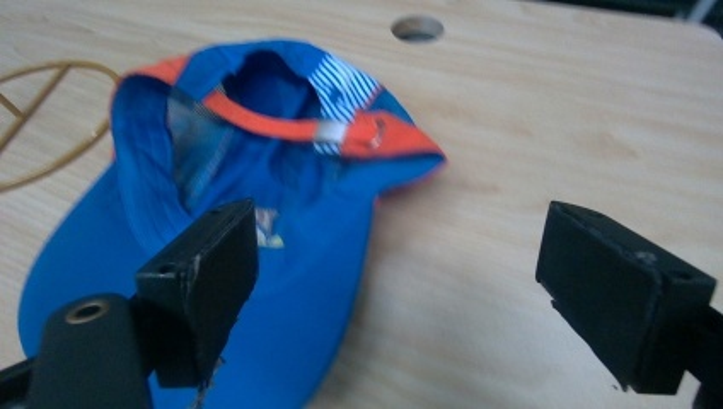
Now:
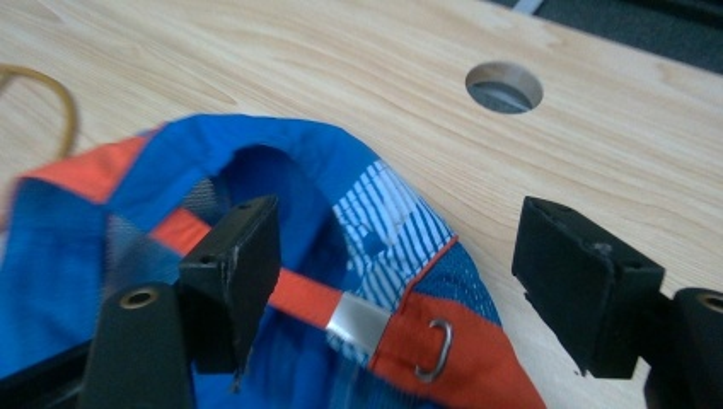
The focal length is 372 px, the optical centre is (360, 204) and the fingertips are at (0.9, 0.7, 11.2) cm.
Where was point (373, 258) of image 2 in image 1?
[337, 103]
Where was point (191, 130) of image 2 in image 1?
[216, 51]
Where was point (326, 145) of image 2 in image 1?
[299, 52]
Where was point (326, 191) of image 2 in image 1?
[303, 74]
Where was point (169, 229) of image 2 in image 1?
[211, 99]
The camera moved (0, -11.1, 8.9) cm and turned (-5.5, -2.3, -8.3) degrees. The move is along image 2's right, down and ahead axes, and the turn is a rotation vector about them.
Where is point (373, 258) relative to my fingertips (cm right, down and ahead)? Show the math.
In image 1: (337, 103)
Lens distortion: small
Without the rotation = (337, 103) rotated by (5.5, 2.3, 8.3) degrees = (369, 62)
Parallax in y = 62 − 258 = -196 px
Pixels from centre = 62 − 204 = -142 px
Depth = (focal length × move down − pixels from centre × move ahead) / parallax = (372 × (-11.1) − (-142) × 8.9) / (-196) = (-4129.2 − (-1263.8)) / (-196) = -2865.4 / (-196) = 14.6 cm
Right of the camera = (x − centre x) × depth / focal length = (373 − 360) × 14.6 / 372 = 0.5 cm
Down from the camera = (y − centre y) × depth / focal length = (258 − 204) × 14.6 / 372 = 2.1 cm
Offset = (right, down, depth) − fingertips = (0.5, 2.1, 14.6) − (0.9, 0.7, 11.2) = (-0.4, 1.4, 3.4) cm
Would the fingertips close on that exact spot? no
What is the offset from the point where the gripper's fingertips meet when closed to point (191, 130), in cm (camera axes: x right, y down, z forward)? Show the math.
In image 1: (216, 51)
Lens distortion: small
Without the rotation = (216, 51) rotated by (5.5, 2.3, 8.3) degrees = (253, -9)
Parallax in y = -9 − 130 = -139 px
Pixels from centre = -9 − 204 = -213 px
Depth = (focal length × move down − pixels from centre × move ahead) / parallax = (372 × (-11.1) − (-213) × 8.9) / (-139) = (-4129.2 − (-1895.7)) / (-139) = -2233.5 / (-139) = 16.1 cm
Right of the camera = (x − centre x) × depth / focal length = (191 − 360) × 16.1 / 372 = -7.3 cm
Down from the camera = (y − centre y) × depth / focal length = (130 − 204) × 16.1 / 372 = -3.2 cm
Offset = (right, down, depth) − fingertips = (-7.3, -3.2, 16.1) − (0.9, 0.7, 11.2) = (-8.2, -3.9, 4.9) cm
Would the fingertips close on that exact spot? no
